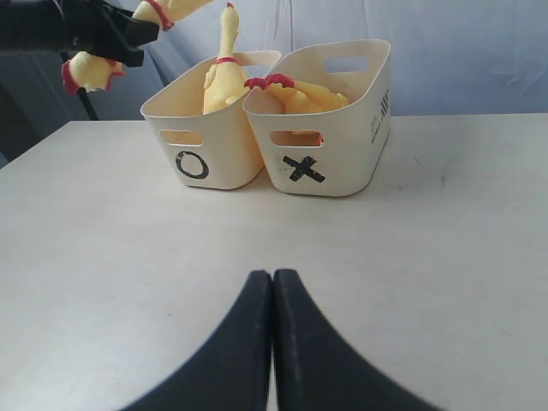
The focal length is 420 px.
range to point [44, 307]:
0.570 meters
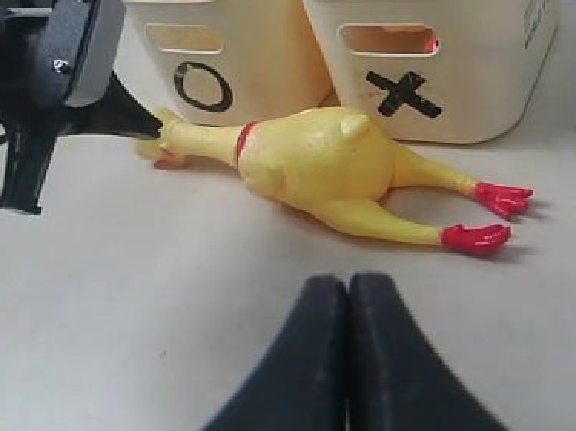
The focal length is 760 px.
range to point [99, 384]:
0.526 meters
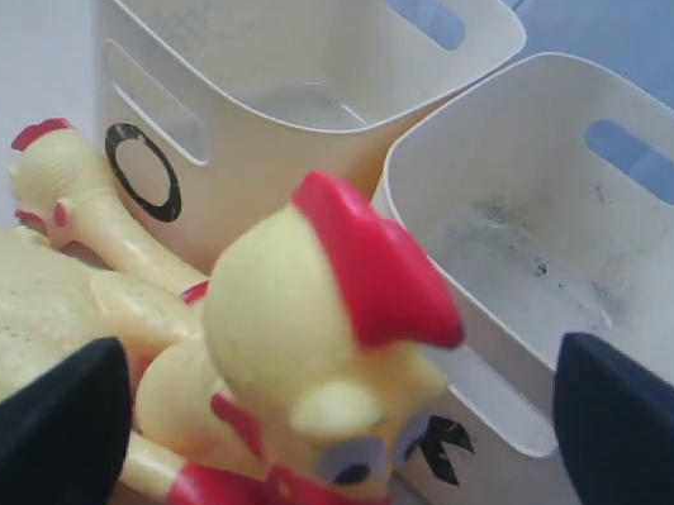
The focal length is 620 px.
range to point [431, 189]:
0.394 meters
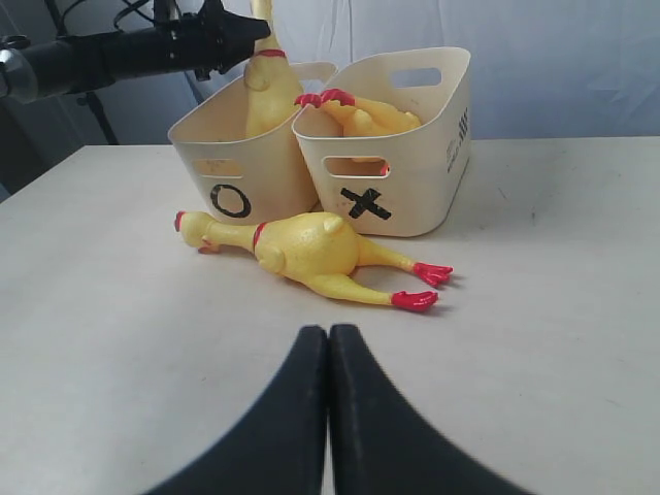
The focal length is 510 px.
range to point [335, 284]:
0.537 meters
